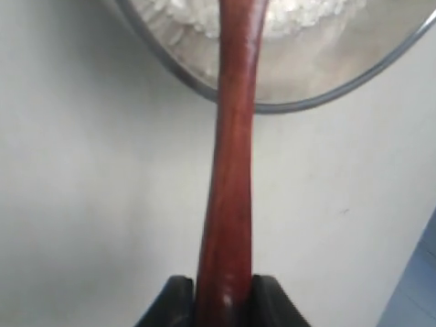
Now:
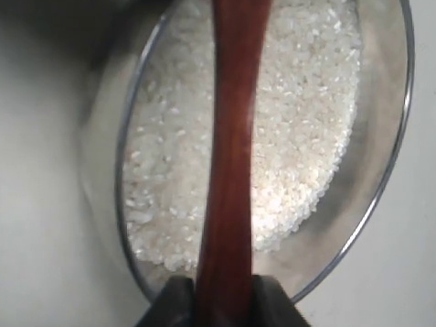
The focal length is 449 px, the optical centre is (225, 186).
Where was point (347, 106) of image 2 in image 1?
out of view
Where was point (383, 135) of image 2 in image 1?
out of view
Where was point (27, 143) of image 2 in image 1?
out of view
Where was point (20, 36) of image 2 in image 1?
out of view
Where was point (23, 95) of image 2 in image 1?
out of view
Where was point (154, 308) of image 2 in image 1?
on the gripper
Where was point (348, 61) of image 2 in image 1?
out of view
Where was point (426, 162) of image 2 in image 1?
out of view
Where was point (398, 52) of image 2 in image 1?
out of view
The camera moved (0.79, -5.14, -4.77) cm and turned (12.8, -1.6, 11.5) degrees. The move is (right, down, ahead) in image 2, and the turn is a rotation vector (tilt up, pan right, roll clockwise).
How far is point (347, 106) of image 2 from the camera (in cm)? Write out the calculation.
In image 1: out of view, so can't triangulate
Depth ≈ 19.4 cm
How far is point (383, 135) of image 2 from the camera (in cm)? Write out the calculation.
In image 1: out of view, so can't triangulate
Depth ≈ 19.9 cm
